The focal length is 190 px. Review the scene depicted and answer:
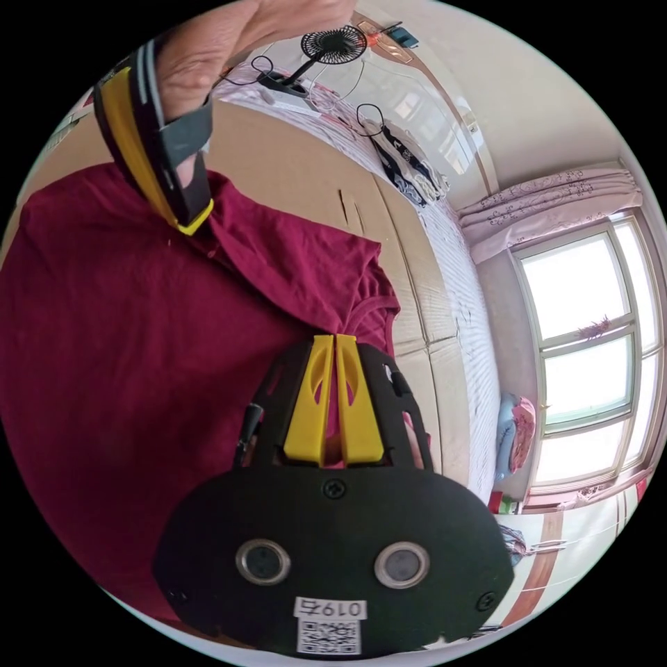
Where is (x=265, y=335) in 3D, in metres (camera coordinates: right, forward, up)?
(-0.065, 0.180, 0.003)

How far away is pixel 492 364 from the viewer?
1.37 meters

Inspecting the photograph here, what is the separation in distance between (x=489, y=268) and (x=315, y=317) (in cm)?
232.1

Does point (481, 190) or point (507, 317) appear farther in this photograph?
point (507, 317)

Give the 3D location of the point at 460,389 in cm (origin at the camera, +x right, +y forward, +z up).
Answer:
(42.1, 55.5, -16.7)

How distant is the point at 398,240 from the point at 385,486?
1.751 feet

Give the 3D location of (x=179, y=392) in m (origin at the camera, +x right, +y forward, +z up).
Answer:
(-0.120, 0.120, -0.042)

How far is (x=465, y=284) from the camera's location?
1.09 metres

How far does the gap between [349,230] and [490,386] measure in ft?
4.83

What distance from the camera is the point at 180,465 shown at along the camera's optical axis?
4.10 inches

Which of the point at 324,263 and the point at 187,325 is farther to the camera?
the point at 324,263

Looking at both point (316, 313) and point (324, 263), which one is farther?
point (324, 263)

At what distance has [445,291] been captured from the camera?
630mm

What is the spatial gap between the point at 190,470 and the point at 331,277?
0.26 metres

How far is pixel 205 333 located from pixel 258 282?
7.2 centimetres

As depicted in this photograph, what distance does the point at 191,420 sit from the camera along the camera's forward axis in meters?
0.12

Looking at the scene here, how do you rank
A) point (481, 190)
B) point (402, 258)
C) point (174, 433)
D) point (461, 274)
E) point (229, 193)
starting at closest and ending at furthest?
point (174, 433) → point (229, 193) → point (402, 258) → point (461, 274) → point (481, 190)

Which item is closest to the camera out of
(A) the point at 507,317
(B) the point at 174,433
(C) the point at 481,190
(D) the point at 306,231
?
(B) the point at 174,433

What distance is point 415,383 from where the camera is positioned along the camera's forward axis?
36.2cm

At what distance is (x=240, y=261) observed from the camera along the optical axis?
0.17m

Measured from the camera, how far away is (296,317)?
0.20m

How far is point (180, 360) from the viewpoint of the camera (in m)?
0.13

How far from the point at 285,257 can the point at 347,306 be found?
0.10 m
